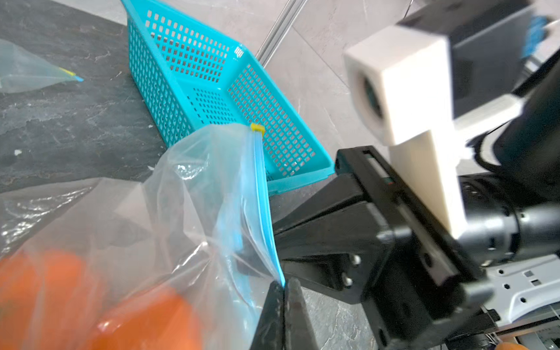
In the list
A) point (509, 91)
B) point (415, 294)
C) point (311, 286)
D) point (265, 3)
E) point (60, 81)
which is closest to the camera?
point (509, 91)

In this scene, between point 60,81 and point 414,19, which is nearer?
point 414,19

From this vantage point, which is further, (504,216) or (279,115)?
(279,115)

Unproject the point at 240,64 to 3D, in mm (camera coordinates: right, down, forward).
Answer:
(-89, -233, 494)

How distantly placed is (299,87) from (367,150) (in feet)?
2.203

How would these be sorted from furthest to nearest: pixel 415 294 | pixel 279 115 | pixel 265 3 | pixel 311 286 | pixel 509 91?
pixel 265 3
pixel 279 115
pixel 311 286
pixel 415 294
pixel 509 91

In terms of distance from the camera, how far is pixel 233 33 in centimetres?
66.6

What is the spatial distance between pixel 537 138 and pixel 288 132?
1.163ft

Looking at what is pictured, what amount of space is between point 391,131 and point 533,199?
11.3 centimetres

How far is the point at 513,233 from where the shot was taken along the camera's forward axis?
0.382ft

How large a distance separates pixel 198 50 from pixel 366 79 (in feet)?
1.483

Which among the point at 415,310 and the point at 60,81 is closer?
the point at 415,310

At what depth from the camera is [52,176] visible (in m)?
0.214

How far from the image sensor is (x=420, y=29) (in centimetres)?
6.9

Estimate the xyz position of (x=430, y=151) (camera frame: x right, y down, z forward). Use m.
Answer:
(0.058, -0.008, 0.083)

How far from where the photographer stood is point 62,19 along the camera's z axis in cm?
34.6

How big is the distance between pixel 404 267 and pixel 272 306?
0.070 metres

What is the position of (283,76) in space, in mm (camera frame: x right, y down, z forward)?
(15, -331, 784)

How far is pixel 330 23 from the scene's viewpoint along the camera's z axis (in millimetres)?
673

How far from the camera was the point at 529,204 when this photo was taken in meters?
0.116

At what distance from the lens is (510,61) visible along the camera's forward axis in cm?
6.6

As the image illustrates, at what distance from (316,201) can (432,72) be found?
0.080m

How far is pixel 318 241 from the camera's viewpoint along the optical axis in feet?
0.367
